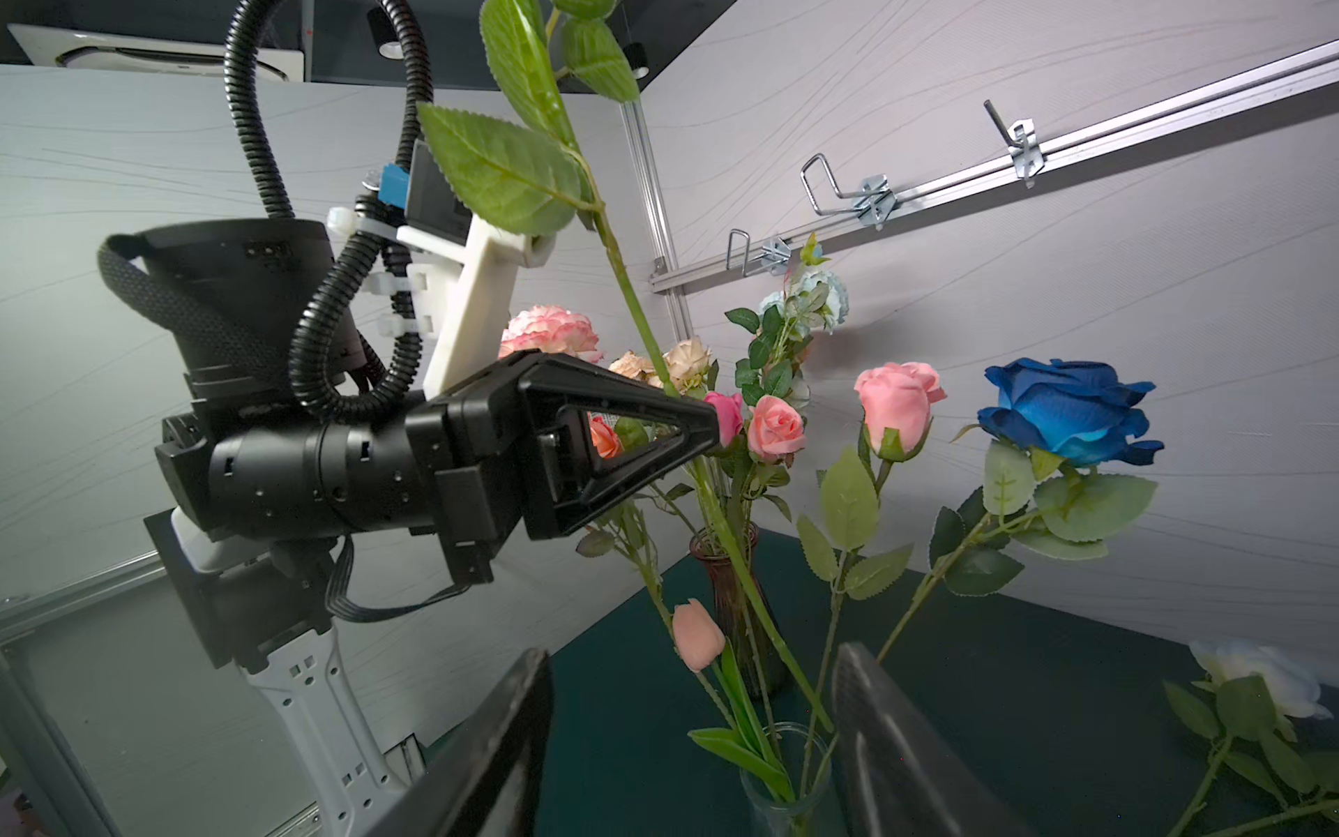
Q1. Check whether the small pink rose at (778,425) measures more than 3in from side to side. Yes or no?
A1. no

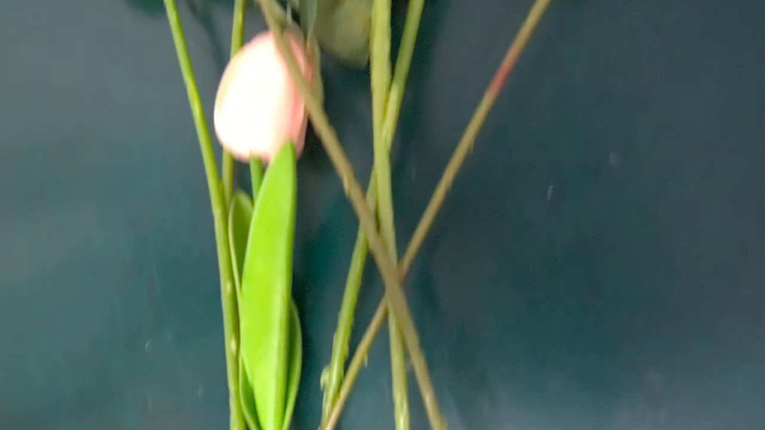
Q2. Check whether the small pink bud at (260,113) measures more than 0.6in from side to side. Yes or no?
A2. yes

